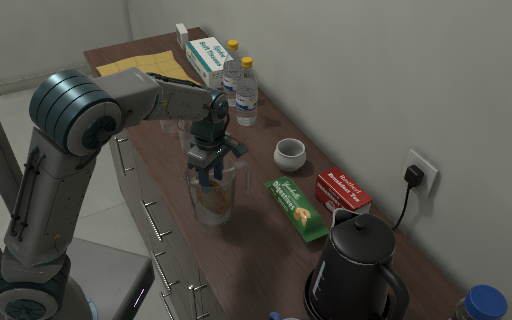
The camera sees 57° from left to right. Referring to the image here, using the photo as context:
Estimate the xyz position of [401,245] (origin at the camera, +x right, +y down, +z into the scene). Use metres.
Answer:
(0.347, 0.204, 1.113)

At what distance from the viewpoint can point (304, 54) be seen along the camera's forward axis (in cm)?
131.7

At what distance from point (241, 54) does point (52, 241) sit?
110.7 cm

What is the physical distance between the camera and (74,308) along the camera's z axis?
2.992 ft

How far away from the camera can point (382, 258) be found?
0.82 meters

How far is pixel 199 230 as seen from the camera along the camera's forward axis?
1.13m

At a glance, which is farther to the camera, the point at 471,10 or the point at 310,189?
the point at 310,189

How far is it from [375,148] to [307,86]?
30.7 cm

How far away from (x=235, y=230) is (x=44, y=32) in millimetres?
2354

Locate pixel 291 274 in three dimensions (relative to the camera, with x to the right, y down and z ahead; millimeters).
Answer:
(79, 256, 1044)

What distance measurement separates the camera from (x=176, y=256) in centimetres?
137.3

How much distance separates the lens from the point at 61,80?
0.62 meters

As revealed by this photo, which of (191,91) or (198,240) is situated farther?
(198,240)

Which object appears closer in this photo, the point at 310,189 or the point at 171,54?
the point at 310,189

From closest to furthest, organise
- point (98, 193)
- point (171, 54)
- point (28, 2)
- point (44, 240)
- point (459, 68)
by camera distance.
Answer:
point (44, 240), point (459, 68), point (171, 54), point (98, 193), point (28, 2)

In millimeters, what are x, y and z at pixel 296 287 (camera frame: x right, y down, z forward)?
(88, 278, 1020)

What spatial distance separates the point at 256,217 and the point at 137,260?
30.3 cm

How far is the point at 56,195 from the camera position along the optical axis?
685mm

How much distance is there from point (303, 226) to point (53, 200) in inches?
22.74

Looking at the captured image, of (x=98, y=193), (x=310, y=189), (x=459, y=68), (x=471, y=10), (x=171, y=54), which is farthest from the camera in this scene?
(x=98, y=193)

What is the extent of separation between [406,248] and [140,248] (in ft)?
4.39

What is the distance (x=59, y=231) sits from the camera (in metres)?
0.75

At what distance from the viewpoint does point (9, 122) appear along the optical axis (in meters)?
2.77
